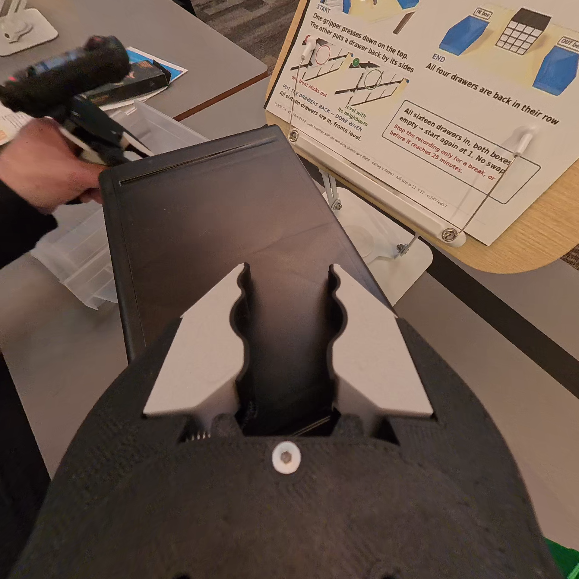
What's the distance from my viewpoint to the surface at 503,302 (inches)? 14.8 inches
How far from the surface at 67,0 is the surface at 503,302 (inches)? 57.6 inches
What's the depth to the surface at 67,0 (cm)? 77.8 centimetres
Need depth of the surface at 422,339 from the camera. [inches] 3.3 inches
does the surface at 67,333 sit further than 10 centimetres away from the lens yes
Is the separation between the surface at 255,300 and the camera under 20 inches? yes
